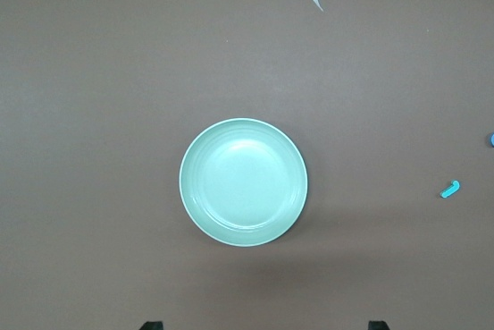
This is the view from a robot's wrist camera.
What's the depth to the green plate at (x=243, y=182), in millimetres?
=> 547 mm.
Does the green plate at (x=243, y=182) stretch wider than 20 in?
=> No.
